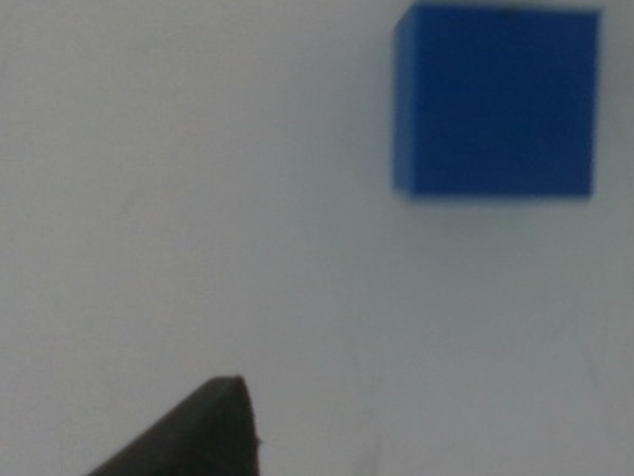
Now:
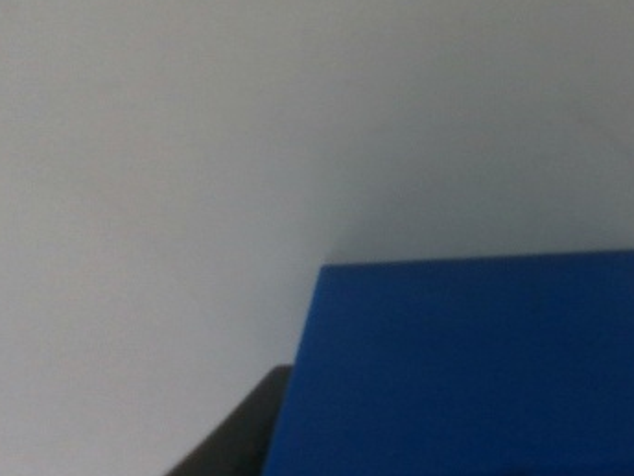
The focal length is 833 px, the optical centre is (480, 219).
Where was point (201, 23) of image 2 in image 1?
out of view
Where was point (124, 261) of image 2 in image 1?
[295, 13]
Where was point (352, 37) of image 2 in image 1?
out of view
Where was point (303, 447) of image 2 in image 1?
on the gripper
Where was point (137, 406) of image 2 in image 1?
[279, 91]
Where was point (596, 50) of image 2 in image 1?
out of view
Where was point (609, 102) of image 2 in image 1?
out of view
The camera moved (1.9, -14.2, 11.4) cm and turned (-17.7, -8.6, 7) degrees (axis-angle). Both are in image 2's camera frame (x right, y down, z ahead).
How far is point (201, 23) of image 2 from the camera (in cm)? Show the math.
Match in image 1: out of view, so can't triangulate
Depth ≈ 11.2 cm
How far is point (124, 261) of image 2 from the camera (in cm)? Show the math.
Match in image 1: (295, 13)
Lens distortion: small
With the camera's turn undone = (295, 13) rotated by (17.7, 8.6, -7) degrees = (365, -262)
Disparity in y = -262 - 261 = -523 px
Pixels from centre = -262 - 219 = -481 px
Depth = (focal length × move down - pixels from centre × move ahead) / disparity = (833 × (-14.2) - (-481) × 11.4) / (-523) = (-11828.6 - (-5483.4)) / (-523) = -6345.2 / (-523) = 12.1 cm
